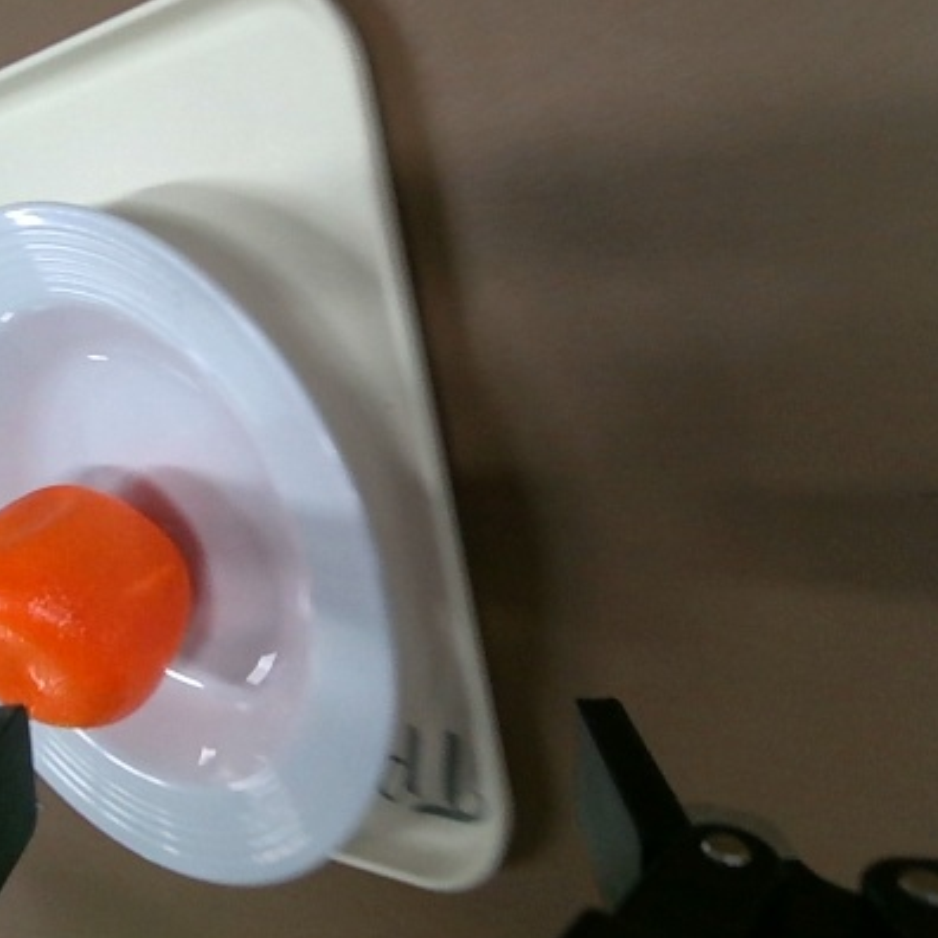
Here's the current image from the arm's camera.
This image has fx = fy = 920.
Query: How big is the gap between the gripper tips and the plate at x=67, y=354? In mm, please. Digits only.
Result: 181
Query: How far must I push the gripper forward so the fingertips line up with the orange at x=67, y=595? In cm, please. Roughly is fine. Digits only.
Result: 9
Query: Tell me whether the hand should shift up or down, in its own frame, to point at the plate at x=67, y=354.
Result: up
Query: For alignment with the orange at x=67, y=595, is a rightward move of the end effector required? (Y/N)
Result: N
